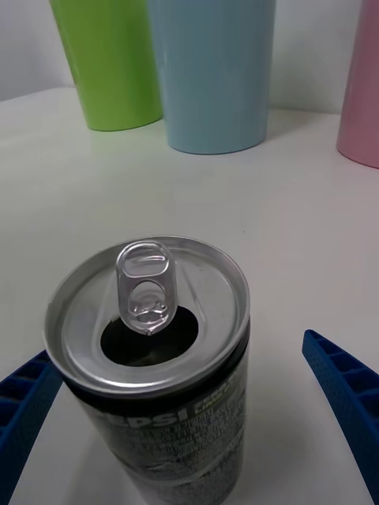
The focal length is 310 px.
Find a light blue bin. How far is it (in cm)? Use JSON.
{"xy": [213, 74], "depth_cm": 36.1}
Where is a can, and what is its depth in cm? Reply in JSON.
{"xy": [161, 353], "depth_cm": 7.0}
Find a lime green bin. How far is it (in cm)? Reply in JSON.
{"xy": [110, 60], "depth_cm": 48.3}
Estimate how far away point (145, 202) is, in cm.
33.5
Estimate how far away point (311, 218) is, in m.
0.282
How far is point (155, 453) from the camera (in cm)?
7.8
